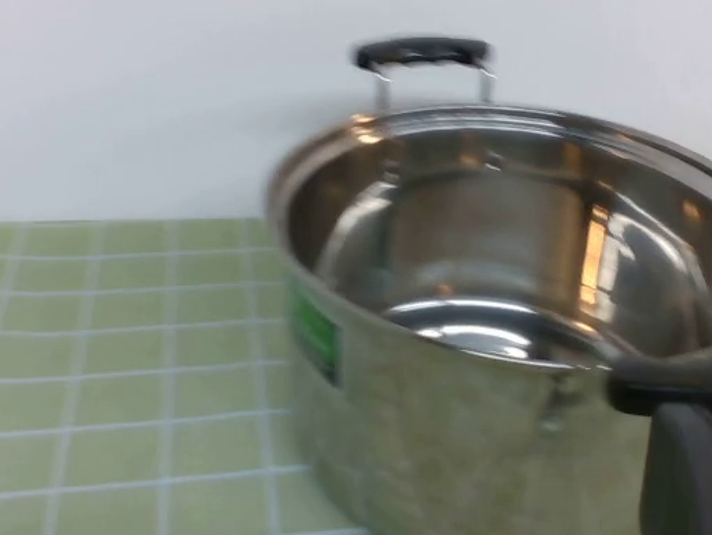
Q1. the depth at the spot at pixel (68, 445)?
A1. 17.1 in

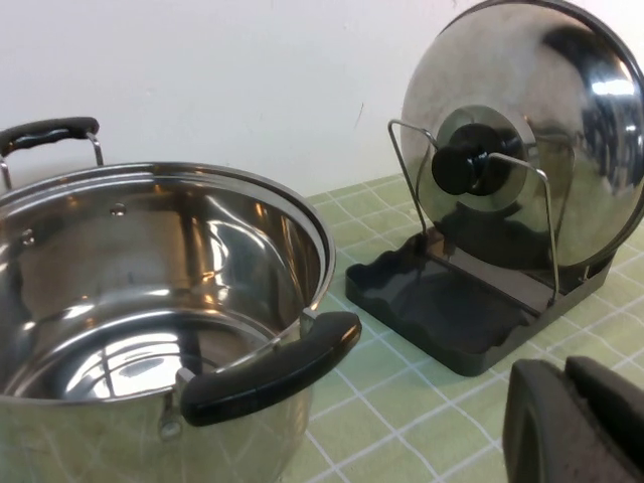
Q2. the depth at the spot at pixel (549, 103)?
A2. 16.5 in

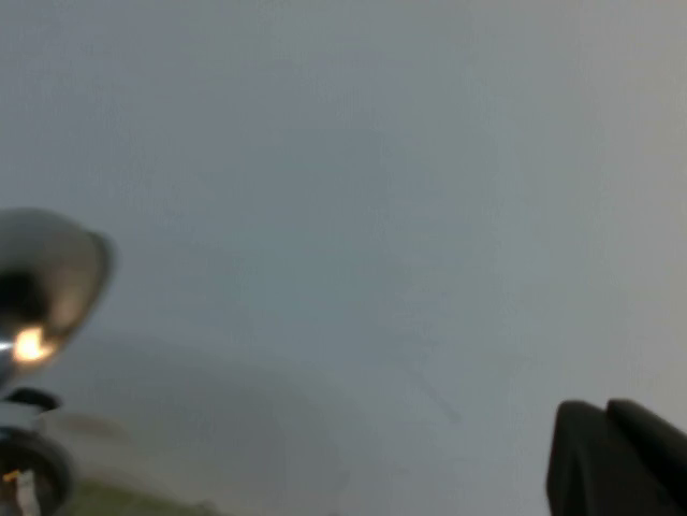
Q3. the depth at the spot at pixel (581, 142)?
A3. 17.2 in

